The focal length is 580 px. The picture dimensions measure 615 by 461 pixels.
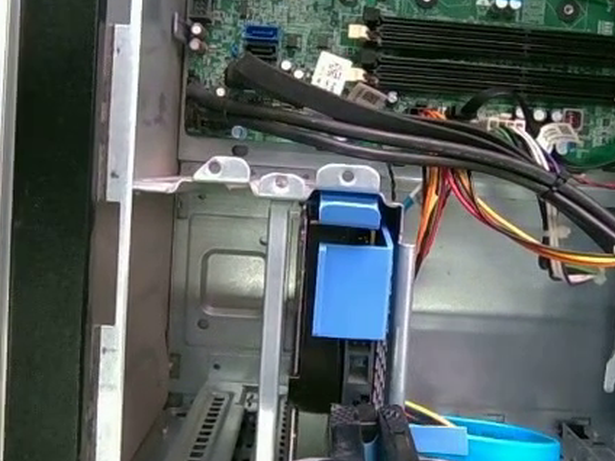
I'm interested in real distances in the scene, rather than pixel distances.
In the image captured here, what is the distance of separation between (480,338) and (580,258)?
4.60 inches

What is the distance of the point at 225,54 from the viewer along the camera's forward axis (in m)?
0.29

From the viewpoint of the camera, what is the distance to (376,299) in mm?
159

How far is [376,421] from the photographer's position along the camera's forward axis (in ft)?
0.49

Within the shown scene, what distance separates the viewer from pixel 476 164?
232mm

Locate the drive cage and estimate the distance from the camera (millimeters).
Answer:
(218, 284), 316 millimeters

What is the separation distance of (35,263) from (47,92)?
4.1 cm

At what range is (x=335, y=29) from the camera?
0.29 m

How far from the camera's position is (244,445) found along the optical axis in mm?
272

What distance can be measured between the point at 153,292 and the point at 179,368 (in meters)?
0.06

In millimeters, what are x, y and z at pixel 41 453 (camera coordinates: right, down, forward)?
(-66, 55, 147)

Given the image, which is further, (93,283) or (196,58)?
(196,58)

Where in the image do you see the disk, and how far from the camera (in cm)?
[350,284], 15.9 cm

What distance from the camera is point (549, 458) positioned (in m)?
0.16

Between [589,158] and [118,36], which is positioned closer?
[118,36]

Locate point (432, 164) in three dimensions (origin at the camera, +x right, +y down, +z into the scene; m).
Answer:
(0.051, -0.027, 0.228)

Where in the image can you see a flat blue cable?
(493, 439)

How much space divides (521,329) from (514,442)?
6.84 inches

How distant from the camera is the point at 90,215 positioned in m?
0.14

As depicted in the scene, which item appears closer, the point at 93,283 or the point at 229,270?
the point at 93,283
